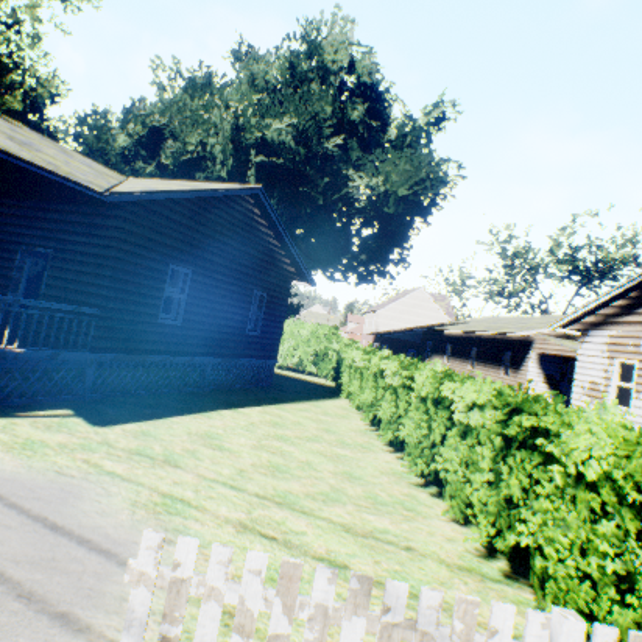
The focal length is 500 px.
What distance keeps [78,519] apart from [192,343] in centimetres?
933

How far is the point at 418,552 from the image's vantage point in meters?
6.93

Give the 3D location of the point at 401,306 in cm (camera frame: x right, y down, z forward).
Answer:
(1074, -240, 7061)

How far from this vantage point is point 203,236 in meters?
14.1

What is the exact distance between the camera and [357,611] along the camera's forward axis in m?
2.89

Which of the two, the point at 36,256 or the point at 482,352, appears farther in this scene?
the point at 482,352

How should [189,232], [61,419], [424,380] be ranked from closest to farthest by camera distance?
[61,419] → [424,380] → [189,232]

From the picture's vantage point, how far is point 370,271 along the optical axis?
43995 mm

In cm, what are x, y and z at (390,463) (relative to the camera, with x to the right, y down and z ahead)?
(146, 309, 1158)

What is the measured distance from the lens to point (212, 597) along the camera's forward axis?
2817 millimetres

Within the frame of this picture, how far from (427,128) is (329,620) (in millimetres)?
49686

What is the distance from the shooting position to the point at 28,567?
4.40 m

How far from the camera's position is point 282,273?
64.3 feet

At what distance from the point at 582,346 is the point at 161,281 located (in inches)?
606

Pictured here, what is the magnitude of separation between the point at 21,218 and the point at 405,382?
1069 centimetres

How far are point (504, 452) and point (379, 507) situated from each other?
2.21 m

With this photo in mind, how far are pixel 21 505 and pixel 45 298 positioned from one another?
746 centimetres

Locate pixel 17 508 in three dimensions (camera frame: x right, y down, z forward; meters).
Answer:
(-3.37, 2.06, 5.39)

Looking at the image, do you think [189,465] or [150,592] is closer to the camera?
[150,592]

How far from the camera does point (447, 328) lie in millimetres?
39641

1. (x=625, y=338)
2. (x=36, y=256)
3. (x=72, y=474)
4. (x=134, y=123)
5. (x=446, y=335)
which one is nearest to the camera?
(x=72, y=474)

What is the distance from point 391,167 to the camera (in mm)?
35295
